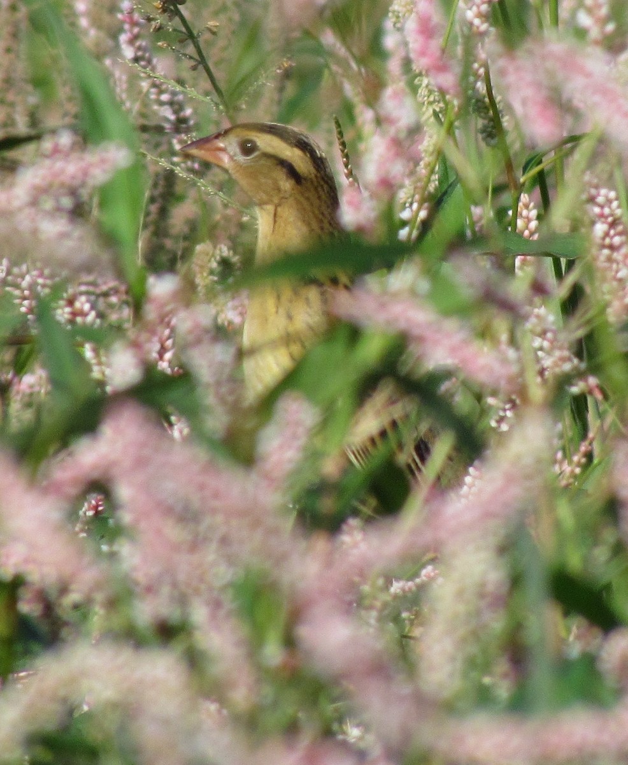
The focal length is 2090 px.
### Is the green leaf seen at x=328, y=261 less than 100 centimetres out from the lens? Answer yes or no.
Yes.

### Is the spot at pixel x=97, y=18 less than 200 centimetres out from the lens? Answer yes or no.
Yes.

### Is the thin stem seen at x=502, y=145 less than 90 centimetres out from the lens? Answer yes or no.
Yes.

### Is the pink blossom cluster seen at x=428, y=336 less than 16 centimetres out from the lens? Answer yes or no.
No.

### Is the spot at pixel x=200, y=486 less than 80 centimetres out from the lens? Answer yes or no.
Yes.

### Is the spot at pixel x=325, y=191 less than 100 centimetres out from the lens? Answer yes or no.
Yes.

